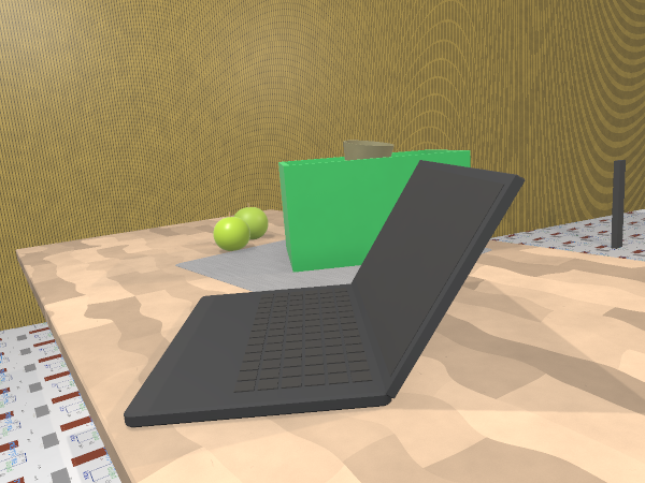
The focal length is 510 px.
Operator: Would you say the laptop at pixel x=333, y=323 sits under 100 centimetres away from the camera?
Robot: Yes.
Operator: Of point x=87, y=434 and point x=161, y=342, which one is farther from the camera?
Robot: point x=87, y=434
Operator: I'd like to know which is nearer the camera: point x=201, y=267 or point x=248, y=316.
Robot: point x=248, y=316
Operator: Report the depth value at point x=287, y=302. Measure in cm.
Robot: 62.4
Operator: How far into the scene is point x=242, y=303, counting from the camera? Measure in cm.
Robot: 63.4
